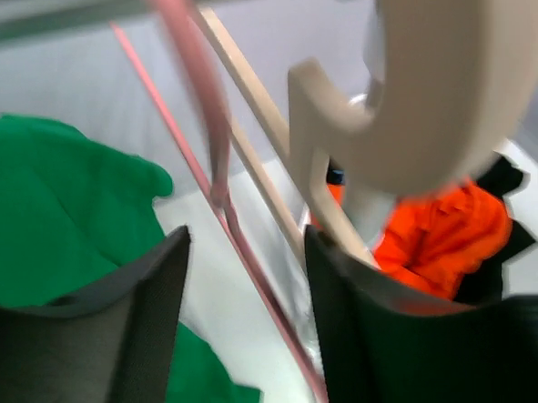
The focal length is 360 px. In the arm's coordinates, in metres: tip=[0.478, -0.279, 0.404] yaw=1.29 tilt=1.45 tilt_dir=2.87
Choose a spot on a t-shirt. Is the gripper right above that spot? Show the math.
T-shirt: pixel (38, 206)
Where the gripper would land: (272, 359)
Offset right in the image ≈ -0.154 m
Offset up in the image ≈ 0.060 m
Image right, in the arm's axes = (cos(yaw), sin(yaw)) = (cos(1.29), sin(1.29)) = (0.277, 0.961)
Image up, in the arm's axes = (-sin(yaw), cos(yaw)) = (-0.961, 0.277)
Move = offset right · image right + offset up · image up = -0.154 · (0.277, 0.961) + 0.060 · (-0.961, 0.277) = (-0.100, -0.131) m
Target = tip + move = (0.478, -0.279) + (-0.100, -0.131) = (0.378, -0.410) m
Length of the move = √((-0.100)² + (-0.131)²) = 0.165 m
Lined up (within 0.02 m)? 0.165 ≥ 0.02, so no
